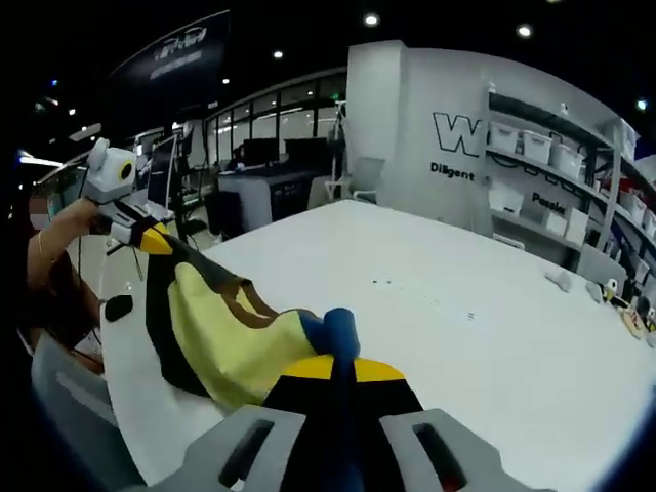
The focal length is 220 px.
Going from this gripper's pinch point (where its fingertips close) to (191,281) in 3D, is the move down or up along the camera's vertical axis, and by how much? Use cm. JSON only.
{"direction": "up", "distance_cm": 2.8}

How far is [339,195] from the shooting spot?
2548mm

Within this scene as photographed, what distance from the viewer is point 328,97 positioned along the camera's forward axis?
2.914 m

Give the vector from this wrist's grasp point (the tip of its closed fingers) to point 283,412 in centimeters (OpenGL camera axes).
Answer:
(-3.0, 0.4, 7.2)

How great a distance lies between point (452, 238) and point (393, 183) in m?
1.958

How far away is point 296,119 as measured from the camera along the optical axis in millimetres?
3374

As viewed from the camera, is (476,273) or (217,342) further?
(476,273)

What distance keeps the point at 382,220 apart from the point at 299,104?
3648 mm

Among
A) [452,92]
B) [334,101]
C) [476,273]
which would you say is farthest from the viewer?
[334,101]

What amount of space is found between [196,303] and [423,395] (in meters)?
0.307

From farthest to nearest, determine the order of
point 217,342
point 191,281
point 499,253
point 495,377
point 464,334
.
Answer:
point 499,253
point 464,334
point 495,377
point 191,281
point 217,342

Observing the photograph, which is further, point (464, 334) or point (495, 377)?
point (464, 334)

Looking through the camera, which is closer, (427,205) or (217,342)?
(217,342)

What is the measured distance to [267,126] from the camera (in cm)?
376.6

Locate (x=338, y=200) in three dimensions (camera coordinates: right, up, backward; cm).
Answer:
(-1.1, 65.5, -247.1)

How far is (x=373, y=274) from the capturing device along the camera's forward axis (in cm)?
51.5

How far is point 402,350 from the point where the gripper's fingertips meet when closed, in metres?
0.232

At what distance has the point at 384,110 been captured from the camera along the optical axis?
197.7cm

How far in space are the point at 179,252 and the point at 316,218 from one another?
2.176 feet

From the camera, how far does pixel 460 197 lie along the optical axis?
2147 mm

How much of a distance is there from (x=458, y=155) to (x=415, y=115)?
27.16 inches

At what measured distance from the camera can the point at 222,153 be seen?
4.720 metres

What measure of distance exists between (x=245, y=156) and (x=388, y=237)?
2.472 meters

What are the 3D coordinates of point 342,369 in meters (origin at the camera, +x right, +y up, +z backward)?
(0.002, -0.057, -0.099)

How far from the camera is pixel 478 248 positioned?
2.252 ft

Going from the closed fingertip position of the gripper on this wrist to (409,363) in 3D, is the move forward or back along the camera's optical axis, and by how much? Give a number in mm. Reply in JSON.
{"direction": "forward", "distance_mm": 166}

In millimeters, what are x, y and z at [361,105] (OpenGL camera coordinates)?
(251, 1766, -2067)
